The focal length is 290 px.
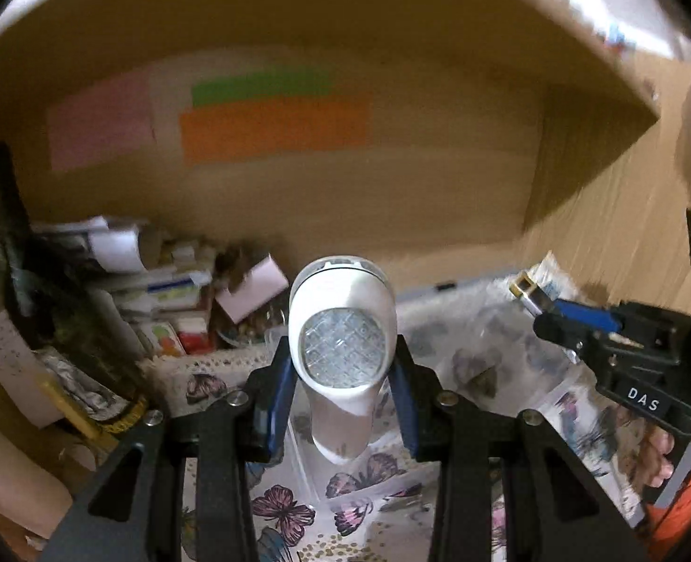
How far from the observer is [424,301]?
0.382 m

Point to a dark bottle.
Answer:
(10, 259)

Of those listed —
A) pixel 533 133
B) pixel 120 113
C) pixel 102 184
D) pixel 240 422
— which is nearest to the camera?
pixel 240 422

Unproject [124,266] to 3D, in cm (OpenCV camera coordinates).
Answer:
(-17.3, -1.0, 17.9)

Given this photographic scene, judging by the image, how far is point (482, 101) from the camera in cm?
30.5

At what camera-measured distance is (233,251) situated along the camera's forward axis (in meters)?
0.287

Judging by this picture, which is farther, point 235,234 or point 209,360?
point 235,234

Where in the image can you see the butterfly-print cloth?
(292,508)

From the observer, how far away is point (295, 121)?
0.876 feet

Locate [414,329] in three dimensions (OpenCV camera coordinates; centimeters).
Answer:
(8.6, 6.2, 35.3)

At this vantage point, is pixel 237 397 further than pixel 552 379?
No

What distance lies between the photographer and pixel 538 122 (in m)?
0.343

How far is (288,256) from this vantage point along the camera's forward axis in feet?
1.168

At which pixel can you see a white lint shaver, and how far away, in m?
[342,344], 0.101 m

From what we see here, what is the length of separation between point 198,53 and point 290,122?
0.425 feet

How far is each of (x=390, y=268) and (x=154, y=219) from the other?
0.323 meters

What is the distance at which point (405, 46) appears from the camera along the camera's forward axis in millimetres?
242

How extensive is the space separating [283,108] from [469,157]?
25.9 cm

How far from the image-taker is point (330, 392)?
100 millimetres

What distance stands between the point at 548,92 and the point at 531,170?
14.6 cm
